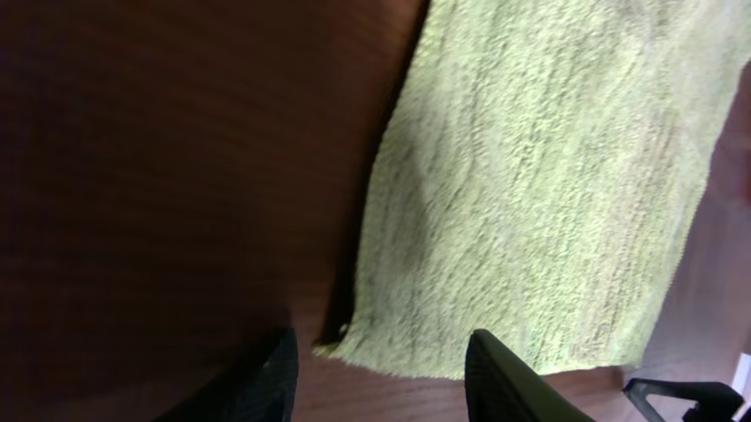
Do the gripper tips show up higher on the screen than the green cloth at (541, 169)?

no

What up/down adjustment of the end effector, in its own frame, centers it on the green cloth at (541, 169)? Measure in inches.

0.8 up

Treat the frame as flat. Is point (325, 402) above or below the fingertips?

below

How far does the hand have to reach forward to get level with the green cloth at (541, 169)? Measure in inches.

2.8

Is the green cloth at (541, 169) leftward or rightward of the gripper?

right

